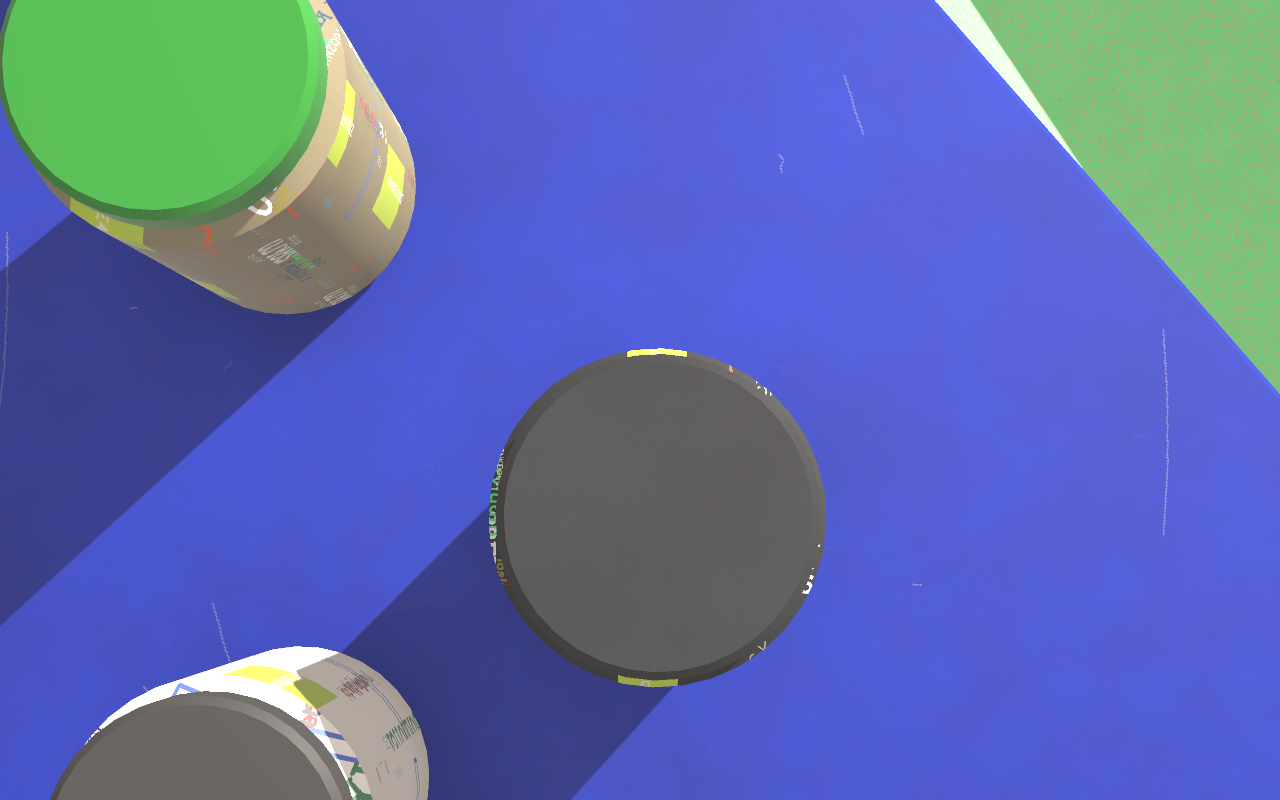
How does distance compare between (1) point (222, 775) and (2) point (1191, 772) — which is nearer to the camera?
(1) point (222, 775)

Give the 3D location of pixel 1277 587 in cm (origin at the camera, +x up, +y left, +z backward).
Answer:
(-5.8, -19.8, -51.9)

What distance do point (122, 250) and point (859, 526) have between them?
0.25 m

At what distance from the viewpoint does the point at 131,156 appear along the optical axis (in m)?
0.38

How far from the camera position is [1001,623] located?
0.52m

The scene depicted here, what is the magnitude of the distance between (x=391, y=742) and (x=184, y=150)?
17.4cm

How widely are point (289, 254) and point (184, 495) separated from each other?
0.395ft

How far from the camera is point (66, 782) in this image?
390 mm

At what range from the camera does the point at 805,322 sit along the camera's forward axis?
0.53 metres

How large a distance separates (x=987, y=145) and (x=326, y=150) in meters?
0.23

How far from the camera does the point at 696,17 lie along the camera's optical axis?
533 mm

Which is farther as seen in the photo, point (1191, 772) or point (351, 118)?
point (1191, 772)

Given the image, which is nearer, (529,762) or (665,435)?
(665,435)

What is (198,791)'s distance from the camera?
389 mm

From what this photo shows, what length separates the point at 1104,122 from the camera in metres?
1.45

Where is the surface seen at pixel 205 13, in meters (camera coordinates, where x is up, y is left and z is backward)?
(0.088, 0.099, -0.380)

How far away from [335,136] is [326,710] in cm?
14.2

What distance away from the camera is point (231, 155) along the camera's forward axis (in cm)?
37.8

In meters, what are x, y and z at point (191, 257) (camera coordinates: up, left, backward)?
(0.035, 0.110, -0.411)

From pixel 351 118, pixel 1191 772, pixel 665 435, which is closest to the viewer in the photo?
pixel 665 435

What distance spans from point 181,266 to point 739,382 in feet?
0.51

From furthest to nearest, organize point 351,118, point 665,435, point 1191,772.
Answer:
point 1191,772 > point 351,118 > point 665,435

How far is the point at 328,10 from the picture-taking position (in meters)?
0.40
